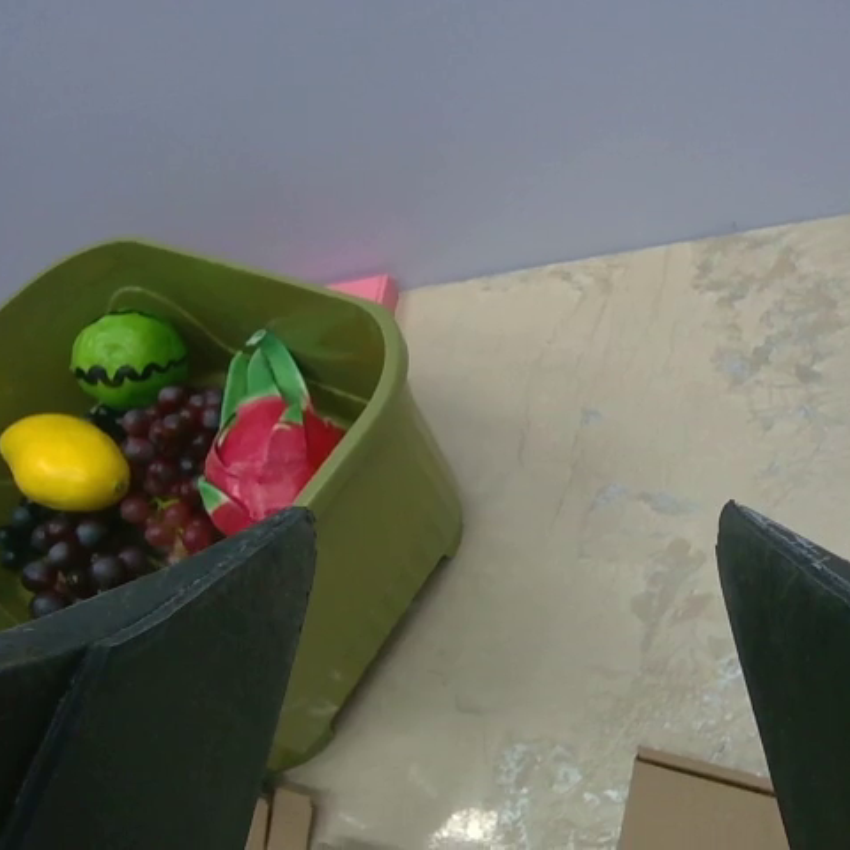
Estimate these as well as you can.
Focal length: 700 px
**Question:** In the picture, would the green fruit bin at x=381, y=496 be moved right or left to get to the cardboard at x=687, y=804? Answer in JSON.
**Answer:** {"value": "right"}

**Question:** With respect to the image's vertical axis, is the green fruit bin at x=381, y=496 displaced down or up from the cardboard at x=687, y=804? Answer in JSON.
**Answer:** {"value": "up"}

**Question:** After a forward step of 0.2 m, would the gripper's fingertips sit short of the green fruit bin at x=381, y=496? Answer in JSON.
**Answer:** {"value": false}

